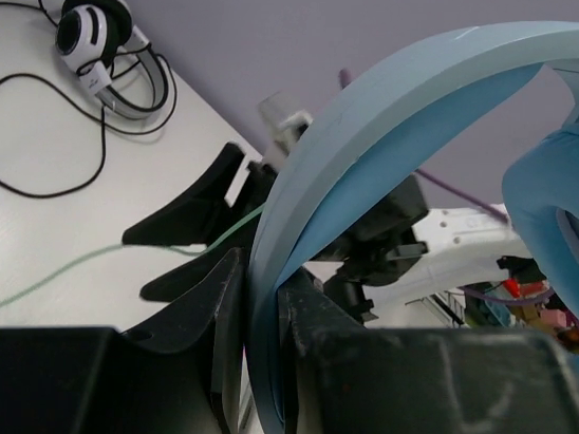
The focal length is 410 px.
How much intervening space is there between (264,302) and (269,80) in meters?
0.723

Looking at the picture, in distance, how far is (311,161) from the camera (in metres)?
0.106

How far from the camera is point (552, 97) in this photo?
68.4 centimetres

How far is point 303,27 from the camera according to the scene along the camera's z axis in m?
0.704

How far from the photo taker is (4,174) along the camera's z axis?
0.472 m

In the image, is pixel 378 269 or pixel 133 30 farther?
pixel 133 30

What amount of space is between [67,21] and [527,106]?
735 mm

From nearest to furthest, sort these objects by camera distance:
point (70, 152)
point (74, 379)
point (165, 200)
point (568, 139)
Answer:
point (74, 379) → point (568, 139) → point (70, 152) → point (165, 200)

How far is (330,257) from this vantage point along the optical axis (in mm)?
389

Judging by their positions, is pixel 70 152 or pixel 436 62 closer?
pixel 436 62

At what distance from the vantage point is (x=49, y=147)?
52.8 cm

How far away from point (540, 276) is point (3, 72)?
74.4cm

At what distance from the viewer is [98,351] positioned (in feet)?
0.116

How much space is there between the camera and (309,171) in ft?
0.342

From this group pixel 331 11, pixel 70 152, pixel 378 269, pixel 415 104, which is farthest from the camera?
pixel 331 11

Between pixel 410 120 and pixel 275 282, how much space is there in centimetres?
5.5

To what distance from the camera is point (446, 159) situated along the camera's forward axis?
0.793 meters

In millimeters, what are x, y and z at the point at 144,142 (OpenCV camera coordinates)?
(-231, -119, 649)

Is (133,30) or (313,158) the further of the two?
(133,30)

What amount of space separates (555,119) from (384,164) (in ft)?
2.442

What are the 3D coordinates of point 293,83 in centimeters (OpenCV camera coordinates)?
(0.7, -24.9, 76.9)

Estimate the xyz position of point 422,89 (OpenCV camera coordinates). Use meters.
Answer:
(0.031, -0.030, 0.098)
